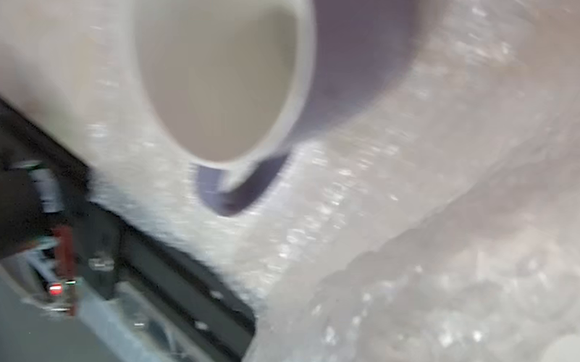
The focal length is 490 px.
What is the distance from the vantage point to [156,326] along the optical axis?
1.217ft

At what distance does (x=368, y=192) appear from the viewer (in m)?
0.236

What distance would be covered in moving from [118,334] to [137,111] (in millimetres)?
177

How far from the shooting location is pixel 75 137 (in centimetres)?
39.1

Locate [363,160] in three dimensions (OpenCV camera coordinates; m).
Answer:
(0.036, -0.010, 0.233)

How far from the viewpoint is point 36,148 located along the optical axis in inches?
16.63

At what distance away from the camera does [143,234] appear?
1.199 feet

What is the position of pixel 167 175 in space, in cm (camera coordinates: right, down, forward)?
(-7.9, -0.5, 33.1)

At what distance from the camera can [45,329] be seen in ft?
1.620

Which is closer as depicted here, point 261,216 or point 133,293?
point 261,216

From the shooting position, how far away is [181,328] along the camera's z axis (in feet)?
1.173

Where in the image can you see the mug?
(255,22)

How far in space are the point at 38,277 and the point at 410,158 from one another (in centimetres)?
35.5

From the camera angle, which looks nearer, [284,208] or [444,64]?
[444,64]

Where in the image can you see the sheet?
(557,169)

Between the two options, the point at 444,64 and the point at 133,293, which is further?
the point at 133,293

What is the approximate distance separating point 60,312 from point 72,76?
19.9 cm

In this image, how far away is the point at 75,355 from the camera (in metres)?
0.465

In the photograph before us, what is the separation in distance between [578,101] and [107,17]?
0.290 meters
